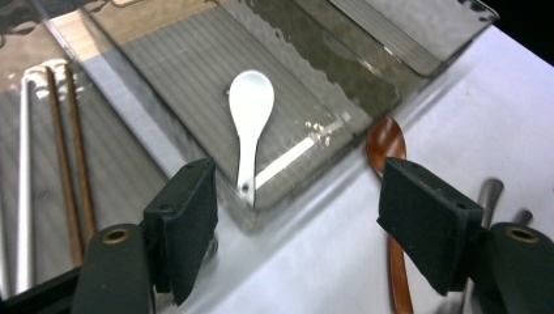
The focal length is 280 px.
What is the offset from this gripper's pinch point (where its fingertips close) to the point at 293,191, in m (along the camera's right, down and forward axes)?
(0.005, 0.023, 0.138)

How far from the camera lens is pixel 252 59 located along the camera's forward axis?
0.315m

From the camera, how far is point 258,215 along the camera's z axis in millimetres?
239

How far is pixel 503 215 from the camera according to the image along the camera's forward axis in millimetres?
279

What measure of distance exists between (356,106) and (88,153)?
0.857 ft

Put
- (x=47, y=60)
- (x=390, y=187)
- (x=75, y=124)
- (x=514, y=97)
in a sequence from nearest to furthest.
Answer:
(x=390, y=187), (x=75, y=124), (x=47, y=60), (x=514, y=97)

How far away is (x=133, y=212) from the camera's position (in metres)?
0.225

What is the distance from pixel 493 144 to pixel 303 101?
222 millimetres

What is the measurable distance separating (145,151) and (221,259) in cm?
11.5

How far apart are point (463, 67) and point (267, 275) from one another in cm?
35.9

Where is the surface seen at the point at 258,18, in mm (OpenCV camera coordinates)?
(-23, -168, 342)

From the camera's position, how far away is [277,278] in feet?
0.730

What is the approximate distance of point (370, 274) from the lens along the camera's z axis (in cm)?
23.5

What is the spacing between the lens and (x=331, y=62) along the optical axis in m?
0.328

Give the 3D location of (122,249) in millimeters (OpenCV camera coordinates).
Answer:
(-34, 20, 61)

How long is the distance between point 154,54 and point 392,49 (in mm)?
285

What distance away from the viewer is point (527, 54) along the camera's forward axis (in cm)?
40.2

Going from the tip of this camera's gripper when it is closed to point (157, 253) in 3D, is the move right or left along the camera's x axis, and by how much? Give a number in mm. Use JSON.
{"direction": "left", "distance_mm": 38}

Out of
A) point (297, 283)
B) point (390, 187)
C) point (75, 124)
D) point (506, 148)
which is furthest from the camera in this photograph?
point (506, 148)

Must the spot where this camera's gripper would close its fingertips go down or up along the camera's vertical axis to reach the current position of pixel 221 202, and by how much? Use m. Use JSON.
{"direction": "down", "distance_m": 0.030}

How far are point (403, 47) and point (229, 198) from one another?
0.975ft

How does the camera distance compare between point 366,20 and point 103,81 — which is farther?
point 366,20

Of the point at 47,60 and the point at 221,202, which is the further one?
the point at 47,60

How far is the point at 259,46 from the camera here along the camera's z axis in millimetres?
326

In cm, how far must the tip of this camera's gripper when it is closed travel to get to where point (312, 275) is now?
14.5

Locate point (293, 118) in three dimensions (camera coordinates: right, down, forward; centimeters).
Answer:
(1.7, -4.0, 28.9)

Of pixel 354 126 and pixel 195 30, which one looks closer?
pixel 354 126
